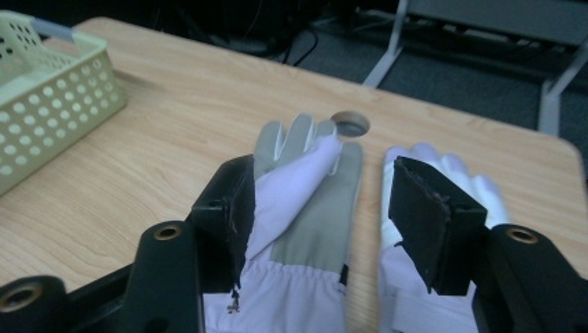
### Is it more than 40 in from the camera to pixel (405,28)? Reply YES or NO.
YES

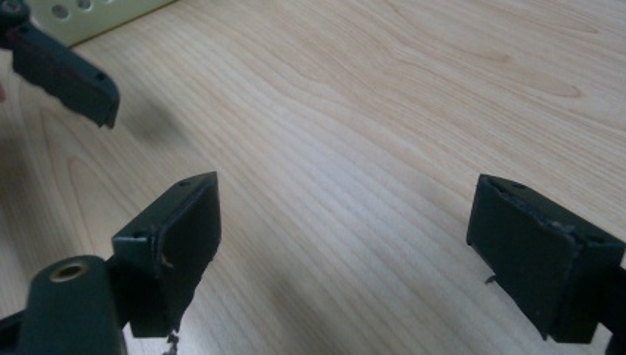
### Is it more than 10 in from the camera to pixel (372,228)? Reply YES or NO.
NO

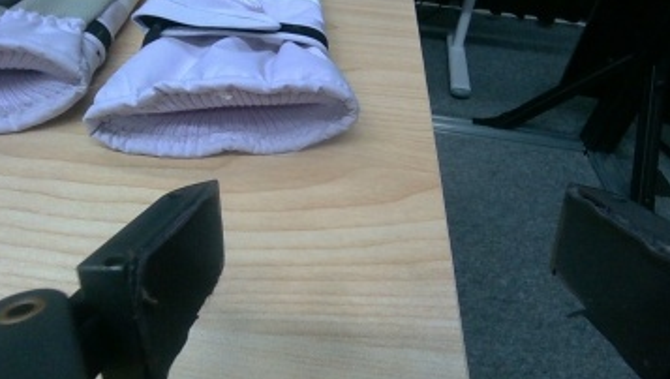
### Is it more than 1.6 in from the camera to pixel (657,314)? Reply YES or NO.
YES

